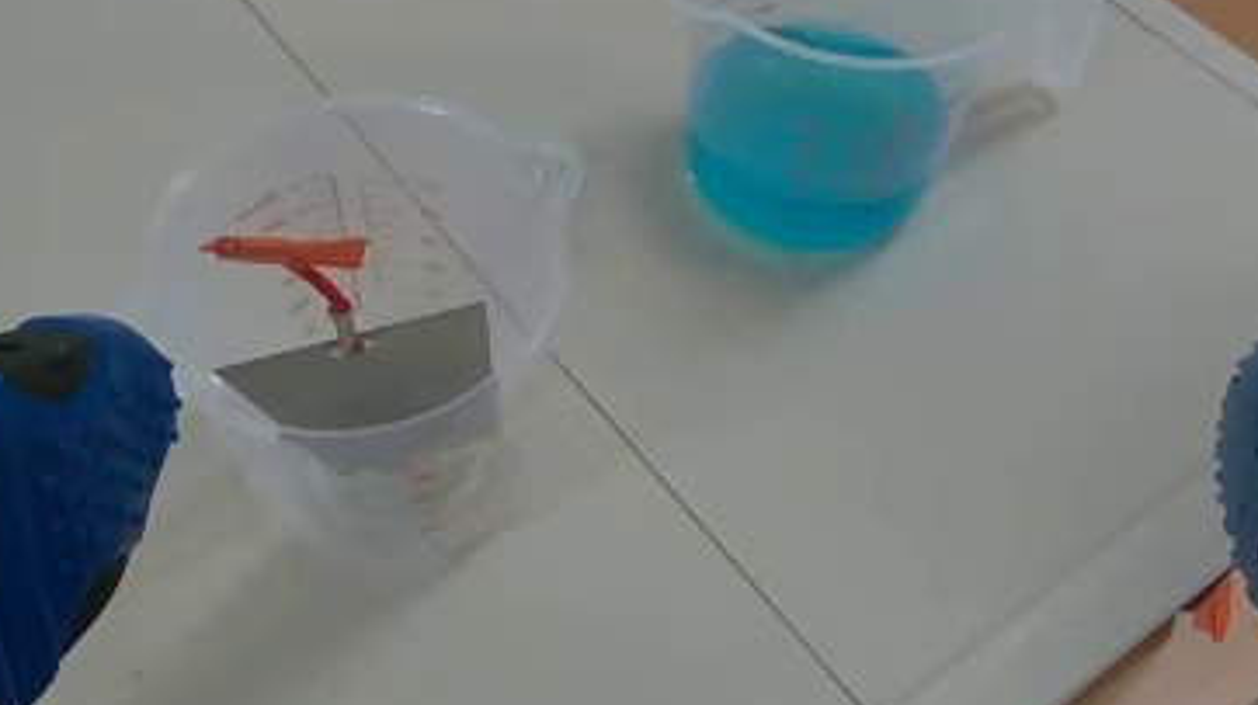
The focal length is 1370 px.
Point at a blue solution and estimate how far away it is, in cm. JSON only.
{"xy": [811, 151], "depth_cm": 37.8}
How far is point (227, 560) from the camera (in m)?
0.345
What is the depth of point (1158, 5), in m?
0.490
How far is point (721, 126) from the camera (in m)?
0.389
